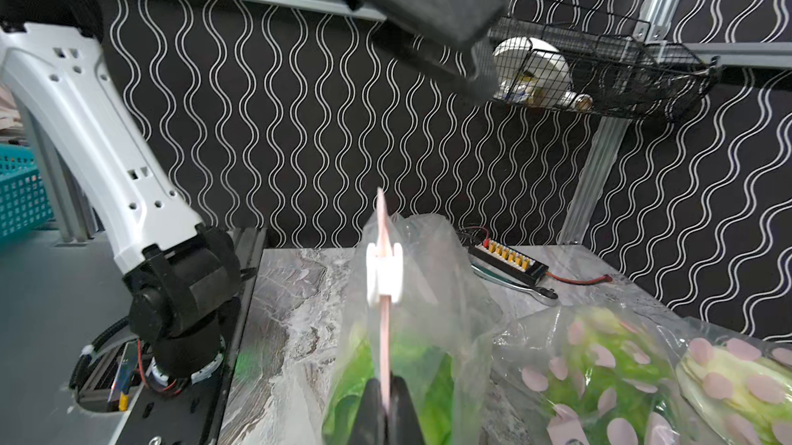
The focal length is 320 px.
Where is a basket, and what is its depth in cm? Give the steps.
Position in the image: (589, 60)
Edge pixels: (592, 113), (611, 13)
Size in pixels = sqrt((611 - 592)^2 + (113 - 13)^2) = 102 px
Real size ≈ 19.2 cm
Depth = focal length * real size / size in pixels = 320 * 19.2 / 102 = 60.2 cm
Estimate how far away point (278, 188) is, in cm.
60.8
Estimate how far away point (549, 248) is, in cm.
70.6
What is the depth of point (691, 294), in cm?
56.9
